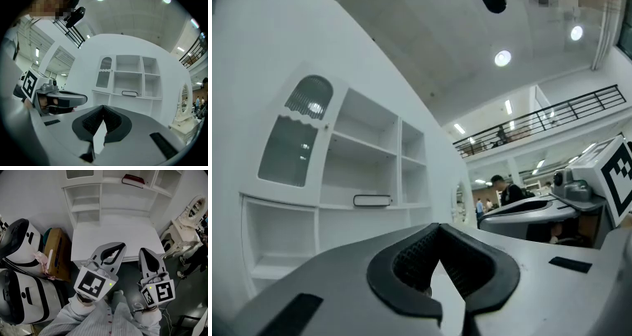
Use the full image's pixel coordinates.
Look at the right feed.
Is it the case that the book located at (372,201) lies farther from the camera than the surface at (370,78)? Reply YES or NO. NO.
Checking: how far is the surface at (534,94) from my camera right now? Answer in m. 3.423 m.
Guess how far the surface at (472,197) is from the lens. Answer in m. 2.288 m.
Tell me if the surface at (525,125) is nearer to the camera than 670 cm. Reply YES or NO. YES.
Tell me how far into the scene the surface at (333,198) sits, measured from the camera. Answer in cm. 64.6 cm.
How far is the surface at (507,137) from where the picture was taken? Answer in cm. 356.7 cm.
